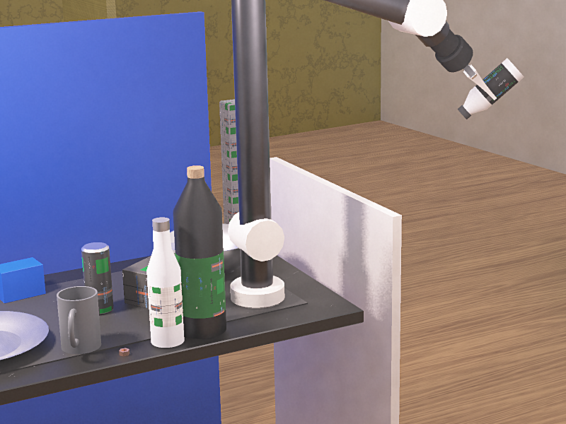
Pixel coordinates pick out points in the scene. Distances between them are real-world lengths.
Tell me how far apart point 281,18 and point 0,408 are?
405.6 centimetres

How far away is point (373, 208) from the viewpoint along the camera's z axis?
2.090 m

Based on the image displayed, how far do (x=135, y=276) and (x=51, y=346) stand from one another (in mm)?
235

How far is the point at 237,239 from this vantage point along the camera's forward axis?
2066 mm

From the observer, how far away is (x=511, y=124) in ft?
18.899

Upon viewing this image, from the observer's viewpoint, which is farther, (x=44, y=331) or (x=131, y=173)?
(x=131, y=173)

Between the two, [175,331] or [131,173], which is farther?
[131,173]

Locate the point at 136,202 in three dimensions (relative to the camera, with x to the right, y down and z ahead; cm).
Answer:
(-35.9, -2.3, 261.7)

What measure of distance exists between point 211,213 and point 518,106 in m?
4.090

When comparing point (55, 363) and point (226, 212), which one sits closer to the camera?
point (55, 363)

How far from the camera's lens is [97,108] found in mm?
2510

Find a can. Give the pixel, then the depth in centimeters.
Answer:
(98, 273), 203.2 centimeters

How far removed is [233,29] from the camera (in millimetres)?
1951

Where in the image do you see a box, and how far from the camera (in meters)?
(21, 280), 2.138 meters

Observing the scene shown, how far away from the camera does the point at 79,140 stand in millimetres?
2510

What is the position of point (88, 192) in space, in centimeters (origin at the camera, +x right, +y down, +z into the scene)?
(-46.5, -4.7, 255.3)

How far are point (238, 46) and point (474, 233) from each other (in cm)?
281.9

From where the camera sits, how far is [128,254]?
2.642 metres

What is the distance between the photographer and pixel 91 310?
188.1 centimetres
